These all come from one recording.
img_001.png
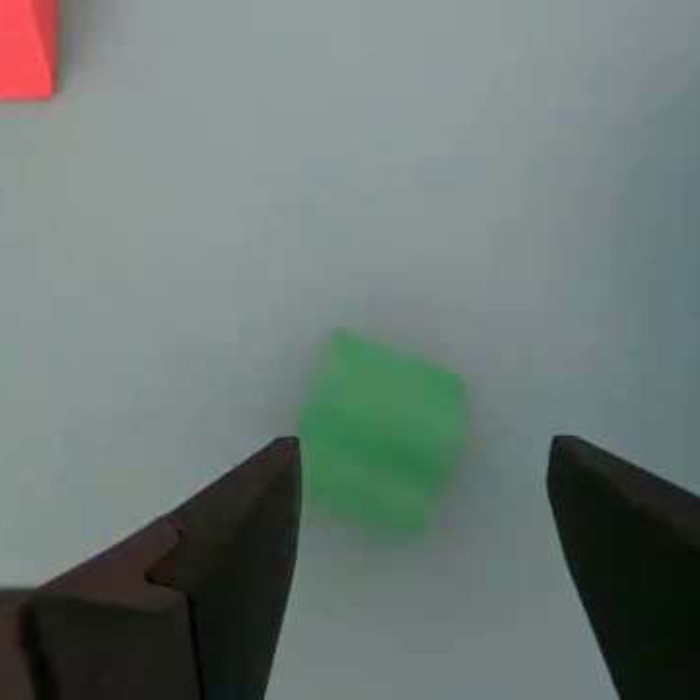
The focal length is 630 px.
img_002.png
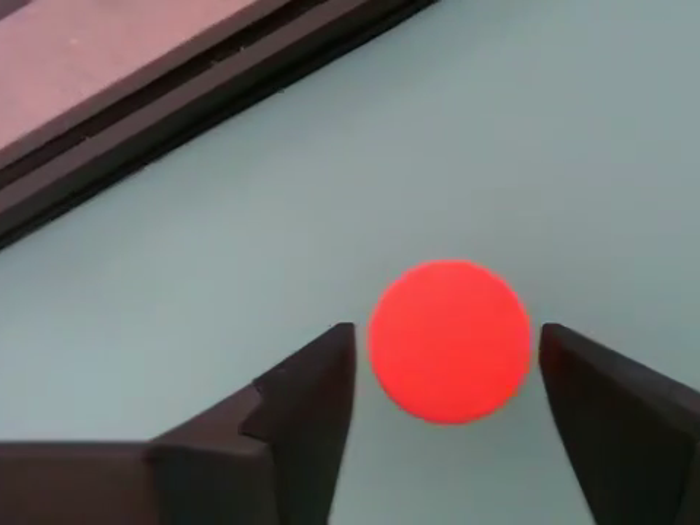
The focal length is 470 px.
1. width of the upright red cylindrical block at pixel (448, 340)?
Around 0.030 m across.
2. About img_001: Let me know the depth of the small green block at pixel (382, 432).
It's roughly 0.141 m from the lens.
